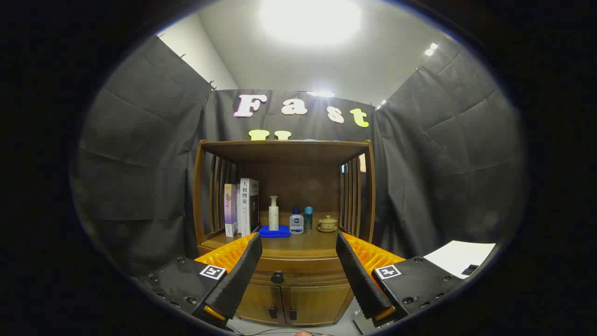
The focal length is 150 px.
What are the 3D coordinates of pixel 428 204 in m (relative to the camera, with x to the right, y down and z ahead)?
(0.816, 0.222, 0.726)

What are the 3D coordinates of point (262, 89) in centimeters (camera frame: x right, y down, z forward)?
(-41.2, -99.5, 130.7)

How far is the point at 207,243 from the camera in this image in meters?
0.384

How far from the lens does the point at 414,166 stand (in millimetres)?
916

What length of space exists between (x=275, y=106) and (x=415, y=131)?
1.219 meters

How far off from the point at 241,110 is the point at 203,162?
0.981 m

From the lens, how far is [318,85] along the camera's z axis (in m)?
2.056

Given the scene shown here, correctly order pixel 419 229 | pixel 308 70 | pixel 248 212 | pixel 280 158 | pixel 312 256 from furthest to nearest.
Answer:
pixel 308 70, pixel 419 229, pixel 280 158, pixel 248 212, pixel 312 256

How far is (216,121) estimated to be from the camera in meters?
1.086

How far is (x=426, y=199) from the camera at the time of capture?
0.749 m

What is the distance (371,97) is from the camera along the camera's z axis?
197.7 centimetres

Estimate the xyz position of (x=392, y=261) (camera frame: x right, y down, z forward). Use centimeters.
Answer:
(6.4, 7.2, 7.8)

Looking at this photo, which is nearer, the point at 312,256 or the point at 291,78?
the point at 312,256

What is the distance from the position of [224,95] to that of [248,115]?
17.28 inches

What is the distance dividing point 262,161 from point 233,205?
264 millimetres

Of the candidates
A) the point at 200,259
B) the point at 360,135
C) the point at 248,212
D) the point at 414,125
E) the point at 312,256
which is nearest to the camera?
the point at 200,259

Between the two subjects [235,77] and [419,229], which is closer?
[419,229]

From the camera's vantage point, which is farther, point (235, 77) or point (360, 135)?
point (235, 77)

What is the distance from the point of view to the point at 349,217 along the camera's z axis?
57.5 cm

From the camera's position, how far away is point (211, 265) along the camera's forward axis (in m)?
0.067

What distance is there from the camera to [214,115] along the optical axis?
1093mm

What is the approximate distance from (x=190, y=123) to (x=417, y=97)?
6.169ft

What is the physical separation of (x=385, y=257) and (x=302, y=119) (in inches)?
51.62
